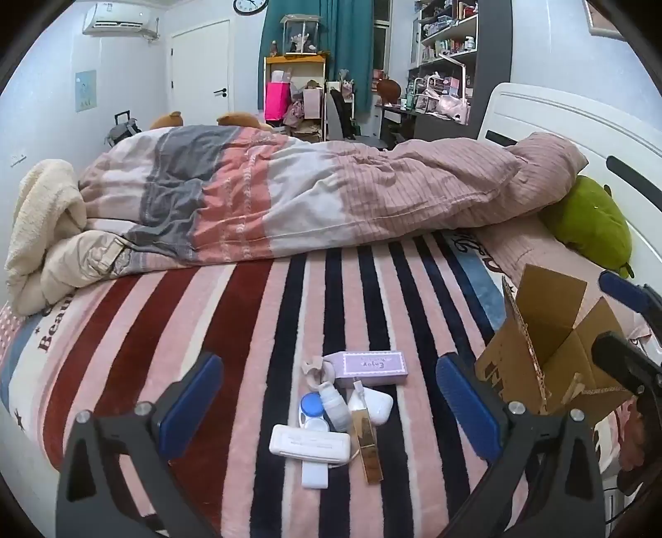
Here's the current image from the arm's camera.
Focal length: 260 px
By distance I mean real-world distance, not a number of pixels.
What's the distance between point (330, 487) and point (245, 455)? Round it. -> 4in
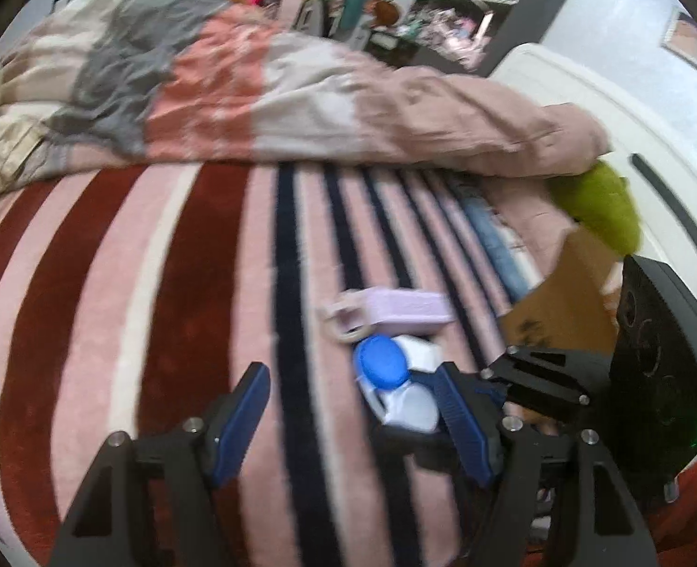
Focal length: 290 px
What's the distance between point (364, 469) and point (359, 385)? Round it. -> 3in
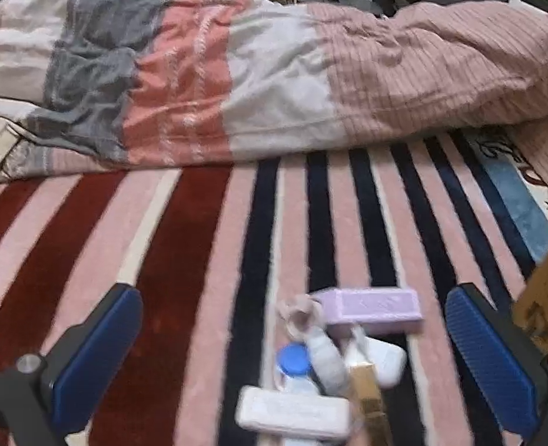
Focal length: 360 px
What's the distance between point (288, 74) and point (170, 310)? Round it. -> 14in
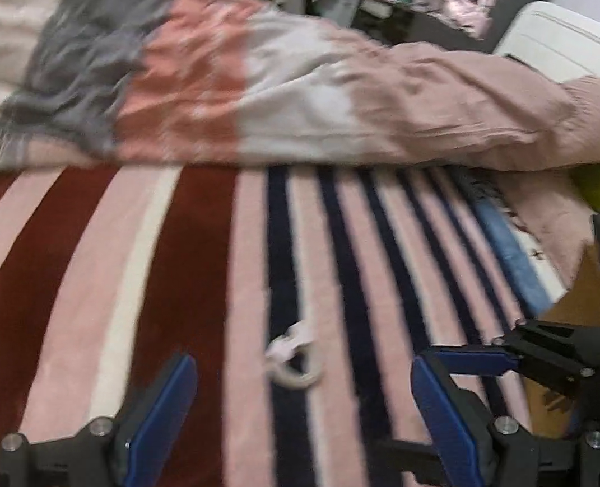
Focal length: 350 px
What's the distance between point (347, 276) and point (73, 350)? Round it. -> 10in
